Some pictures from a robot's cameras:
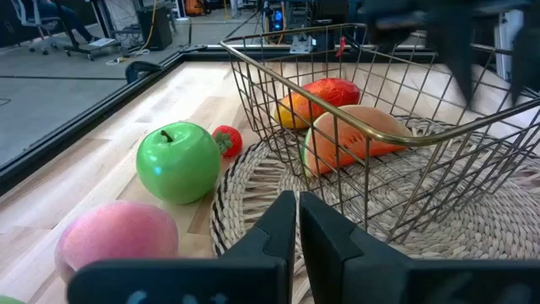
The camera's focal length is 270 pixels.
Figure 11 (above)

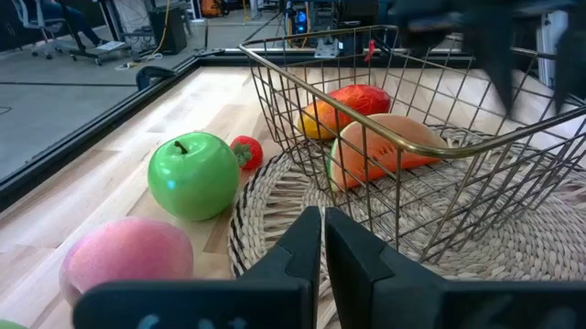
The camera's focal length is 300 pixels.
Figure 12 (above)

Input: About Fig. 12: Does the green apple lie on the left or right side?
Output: left
